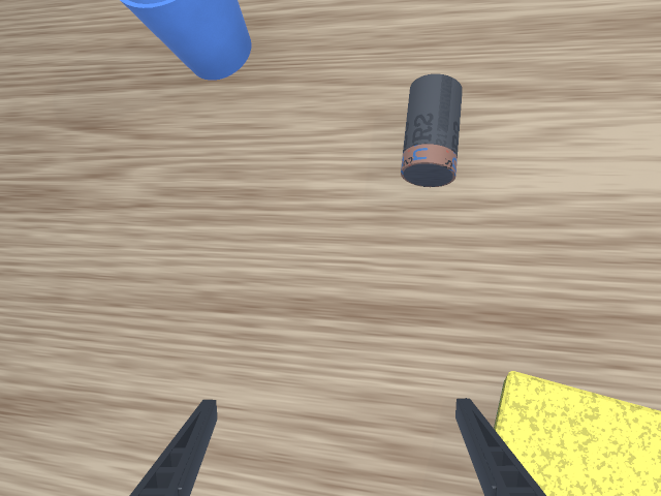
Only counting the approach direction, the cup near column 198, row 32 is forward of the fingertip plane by 24.6 centimeters.
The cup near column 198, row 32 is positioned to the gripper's left.
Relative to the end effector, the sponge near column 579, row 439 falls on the right.
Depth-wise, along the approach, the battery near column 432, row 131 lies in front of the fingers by 18.6 centimeters.
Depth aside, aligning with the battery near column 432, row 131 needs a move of 5.7 centimeters to the right and 6.6 centimeters up.
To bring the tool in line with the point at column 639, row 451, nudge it right.
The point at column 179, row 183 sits 27.2 centimeters from the gripper's fingertips.
